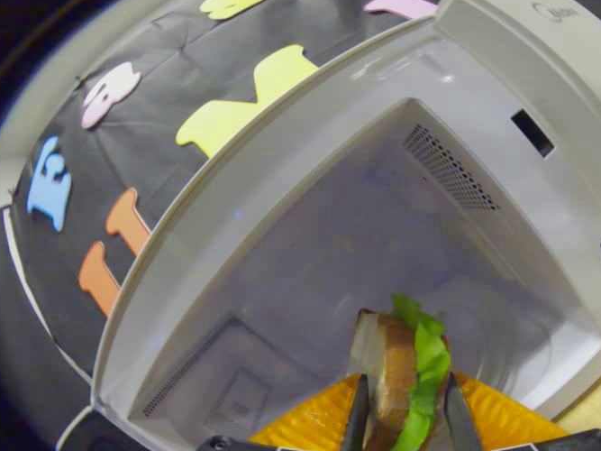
Q1. Distance between the sandwich located at 404,387 and pixel 390,448 please
Report lengths in cm. Format: JSON
A1. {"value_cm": 3.5}

Q2. What's the range from the camera to the sandwich located at 404,387? Report lengths in cm. Format: JSON
A2. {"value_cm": 9.0}

Q3. Estimate how far pixel 241,175 lies from pixel 571,265 in the physical scene. Report lengths in cm. Format: JSON
A3. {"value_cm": 14.3}

